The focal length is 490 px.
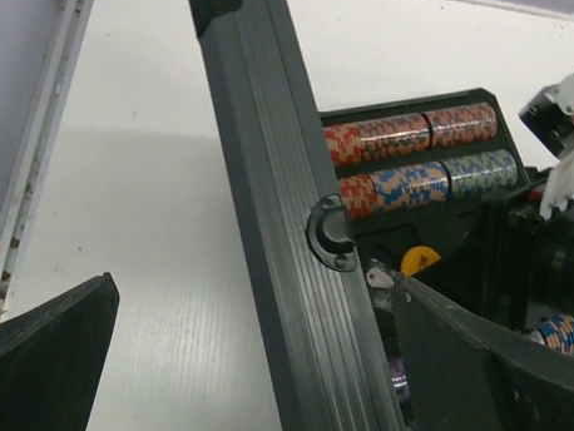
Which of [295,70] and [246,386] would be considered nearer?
[295,70]

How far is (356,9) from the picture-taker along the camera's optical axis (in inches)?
22.93

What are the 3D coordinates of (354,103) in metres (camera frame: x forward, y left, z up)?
(0.540, -0.073, 0.122)

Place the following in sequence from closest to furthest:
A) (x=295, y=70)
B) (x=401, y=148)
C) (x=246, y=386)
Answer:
1. (x=295, y=70)
2. (x=246, y=386)
3. (x=401, y=148)

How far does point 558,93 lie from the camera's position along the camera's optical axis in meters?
0.281

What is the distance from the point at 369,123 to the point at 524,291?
21.5 cm

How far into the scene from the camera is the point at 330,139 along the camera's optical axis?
447 mm

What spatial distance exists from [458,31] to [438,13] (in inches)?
1.32

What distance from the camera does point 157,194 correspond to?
48.1 cm

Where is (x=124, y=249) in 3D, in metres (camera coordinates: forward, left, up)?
(0.459, 0.154, -0.033)

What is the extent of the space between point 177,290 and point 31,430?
1.182 ft

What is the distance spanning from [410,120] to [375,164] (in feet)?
0.176

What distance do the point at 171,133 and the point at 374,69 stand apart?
0.777 feet

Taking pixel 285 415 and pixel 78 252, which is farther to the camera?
pixel 78 252

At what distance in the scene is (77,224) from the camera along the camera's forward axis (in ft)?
1.519

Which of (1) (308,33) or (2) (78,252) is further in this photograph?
(1) (308,33)

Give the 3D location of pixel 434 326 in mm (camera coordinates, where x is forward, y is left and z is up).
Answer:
(113, -34, -25)

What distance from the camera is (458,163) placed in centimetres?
45.3

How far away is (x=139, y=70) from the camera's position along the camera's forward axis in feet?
1.723

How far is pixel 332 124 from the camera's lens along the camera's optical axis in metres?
0.463

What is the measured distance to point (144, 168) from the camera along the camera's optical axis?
489mm

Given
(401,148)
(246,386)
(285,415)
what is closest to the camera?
(285,415)

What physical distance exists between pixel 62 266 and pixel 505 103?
1.646 ft
